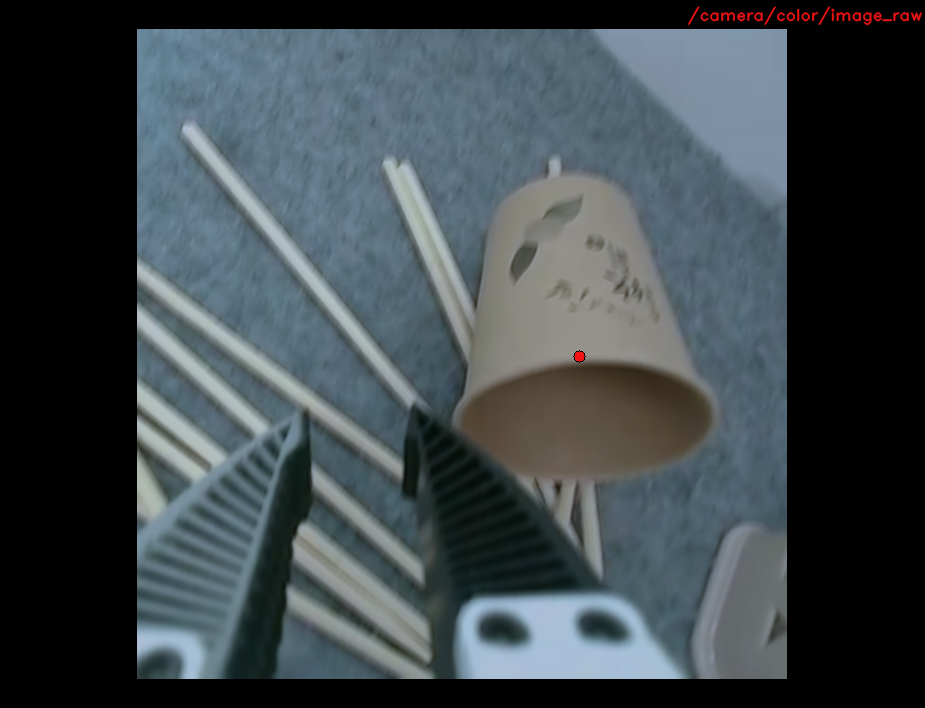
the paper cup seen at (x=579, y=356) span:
10.1 centimeters
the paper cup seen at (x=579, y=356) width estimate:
6.2 centimeters
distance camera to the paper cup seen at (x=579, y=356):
15.1 centimeters
